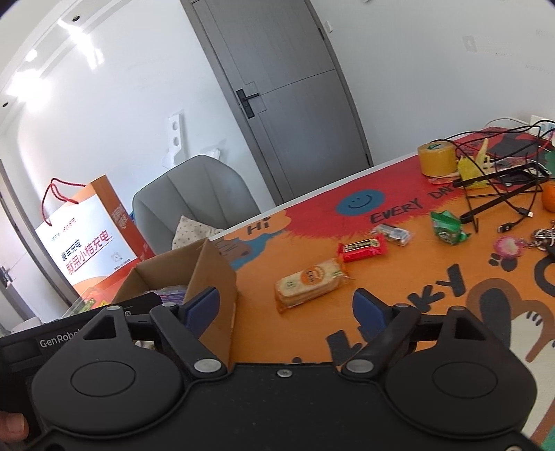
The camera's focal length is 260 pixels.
**Which one is more in the foreground, the spot at pixel (247, 232) or the spot at pixel (153, 198)? Answer in a sentence.**
Of the spot at pixel (247, 232) and the spot at pixel (153, 198), the lower depth value goes to the spot at pixel (247, 232).

**What depth would a depth sensor at the camera report for the spot at pixel (365, 166) in mm? No need to be exact. Answer in a sentence.**
The depth of the spot at pixel (365, 166) is 2036mm.

**distance camera the spot at pixel (209, 182)
Use mm. No need to be exact. Answer in a sentence.**
Measured from the camera, the spot at pixel (209, 182) is 1008mm away.

